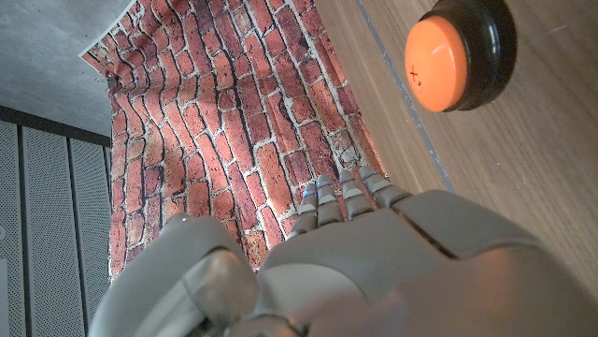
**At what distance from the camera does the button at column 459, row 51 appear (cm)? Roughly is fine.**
15

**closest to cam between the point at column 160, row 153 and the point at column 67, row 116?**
point at column 160, row 153

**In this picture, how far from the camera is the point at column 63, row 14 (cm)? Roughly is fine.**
81

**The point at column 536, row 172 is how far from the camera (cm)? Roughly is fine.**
15

